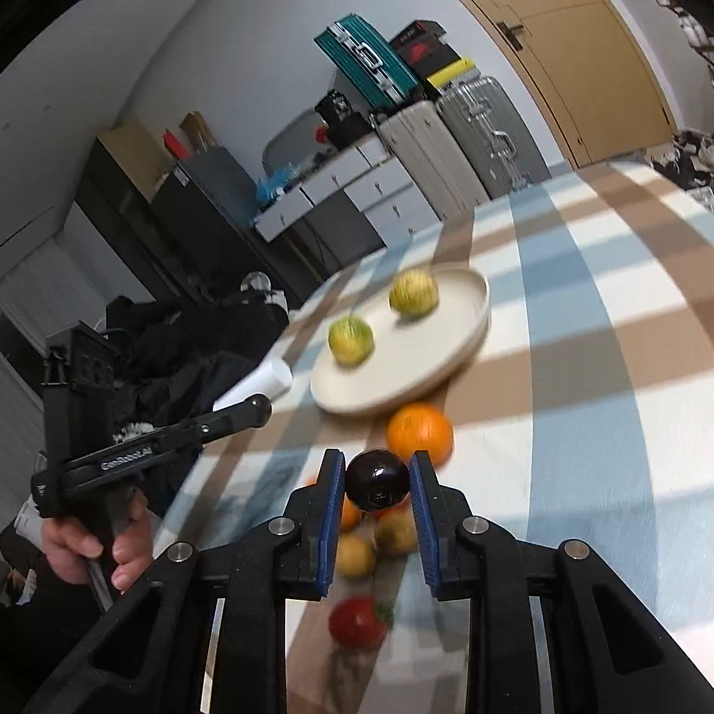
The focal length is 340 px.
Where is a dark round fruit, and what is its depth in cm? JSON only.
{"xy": [376, 477], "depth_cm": 12.3}
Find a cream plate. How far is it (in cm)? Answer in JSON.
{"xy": [413, 355], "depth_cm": 30.6}
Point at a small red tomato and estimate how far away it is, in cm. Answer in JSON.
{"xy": [358, 623], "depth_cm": 12.9}
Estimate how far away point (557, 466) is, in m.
0.153
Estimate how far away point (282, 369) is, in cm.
43.5
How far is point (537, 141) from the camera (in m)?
1.545
